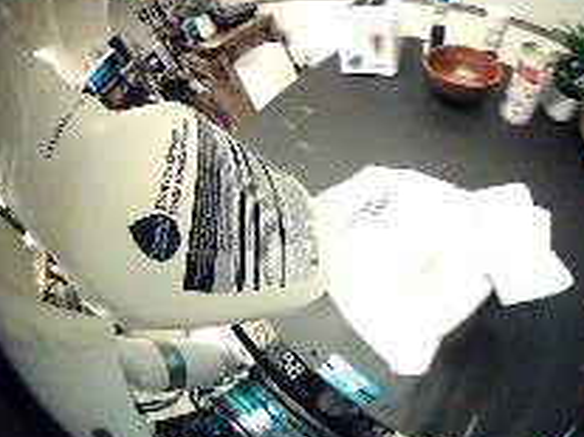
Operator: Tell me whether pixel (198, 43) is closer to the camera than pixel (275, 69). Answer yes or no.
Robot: no
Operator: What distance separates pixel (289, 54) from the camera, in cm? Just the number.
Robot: 112.7
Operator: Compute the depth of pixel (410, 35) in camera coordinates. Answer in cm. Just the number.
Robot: 50.2
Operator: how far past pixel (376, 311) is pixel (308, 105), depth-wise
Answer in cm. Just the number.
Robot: 22.3
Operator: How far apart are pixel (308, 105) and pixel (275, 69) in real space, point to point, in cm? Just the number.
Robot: 58.4
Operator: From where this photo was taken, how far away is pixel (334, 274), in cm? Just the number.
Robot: 32.6
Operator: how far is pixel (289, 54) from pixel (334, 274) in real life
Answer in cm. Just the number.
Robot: 139.9
